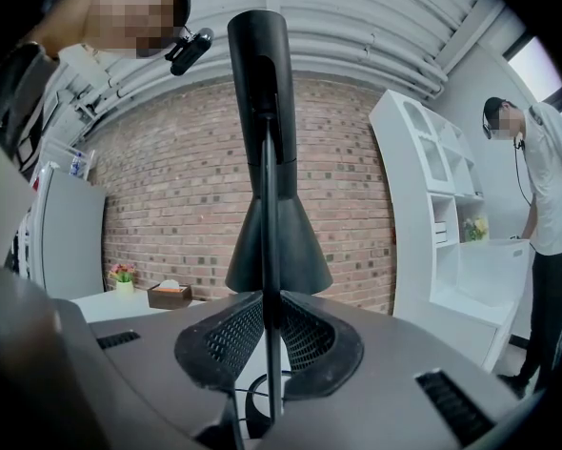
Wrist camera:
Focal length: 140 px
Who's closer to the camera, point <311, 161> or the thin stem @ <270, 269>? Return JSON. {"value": "thin stem @ <270, 269>"}
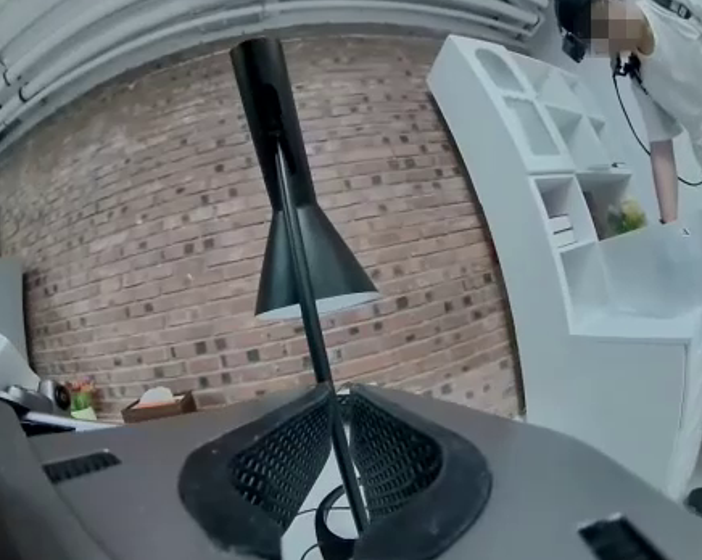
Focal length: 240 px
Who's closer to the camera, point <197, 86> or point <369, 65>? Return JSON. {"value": "point <197, 86>"}
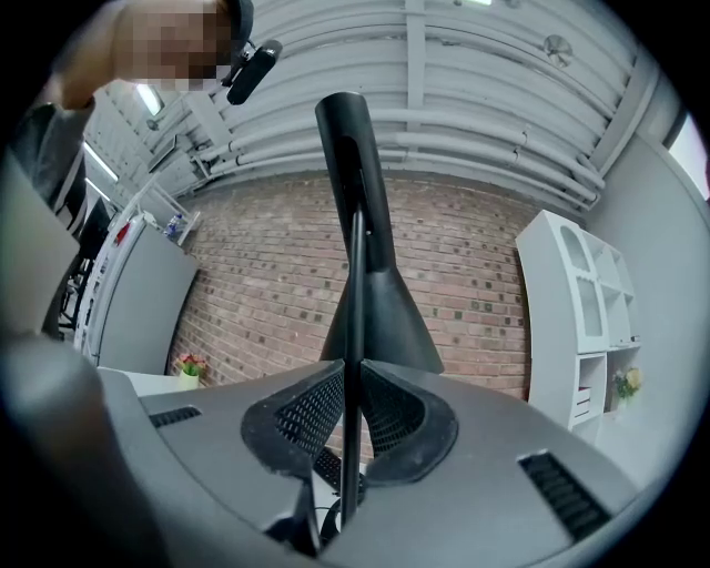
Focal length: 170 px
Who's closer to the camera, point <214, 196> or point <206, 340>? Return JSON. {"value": "point <206, 340>"}
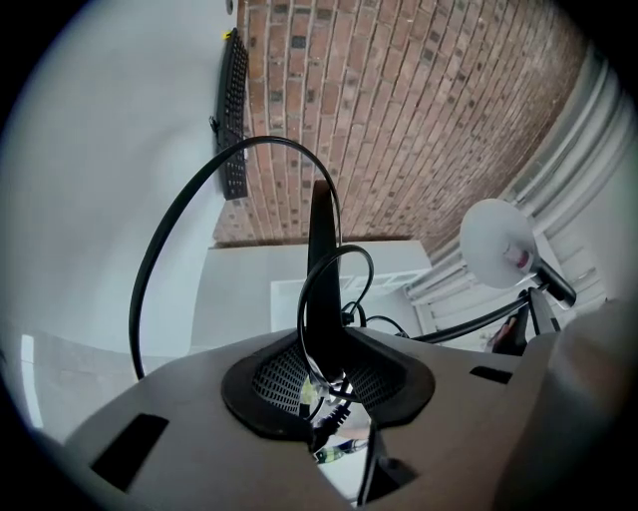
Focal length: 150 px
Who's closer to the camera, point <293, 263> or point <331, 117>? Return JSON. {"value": "point <331, 117>"}
